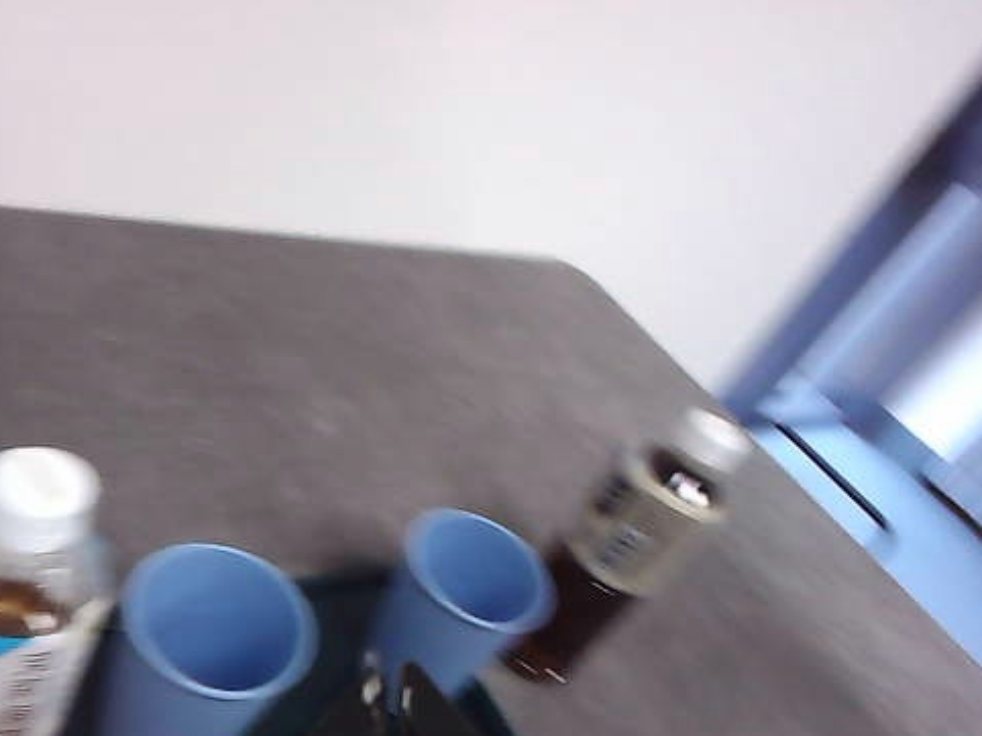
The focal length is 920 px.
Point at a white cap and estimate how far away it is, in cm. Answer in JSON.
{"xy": [35, 492], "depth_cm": 28.3}
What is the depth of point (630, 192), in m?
1.203
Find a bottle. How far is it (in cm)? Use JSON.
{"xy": [3, 582], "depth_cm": 28.7}
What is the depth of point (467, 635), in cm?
48.7
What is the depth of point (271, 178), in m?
0.892
